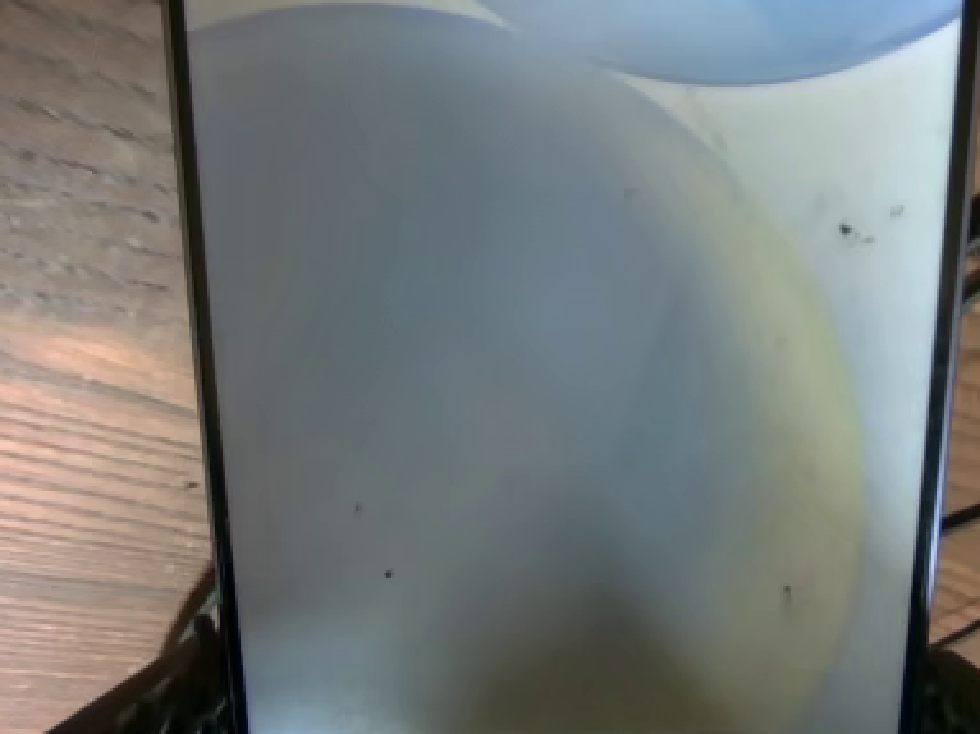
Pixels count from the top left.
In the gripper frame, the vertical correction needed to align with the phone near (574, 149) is 6 cm up.
